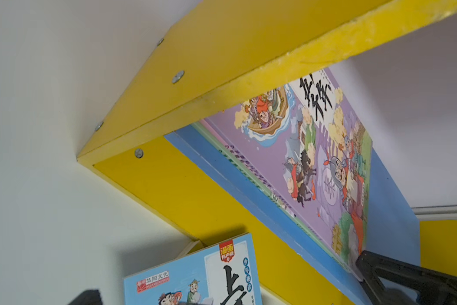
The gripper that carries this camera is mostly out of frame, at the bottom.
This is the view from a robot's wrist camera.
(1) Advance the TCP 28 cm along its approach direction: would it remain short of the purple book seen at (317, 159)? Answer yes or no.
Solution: no
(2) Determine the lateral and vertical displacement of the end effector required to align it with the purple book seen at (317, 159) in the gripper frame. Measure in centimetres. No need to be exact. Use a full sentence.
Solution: In the gripper's own frame, pointing the fingers straight at the purple book seen at (317, 159) calls for a shift of 7 cm to the right and 5 cm down.
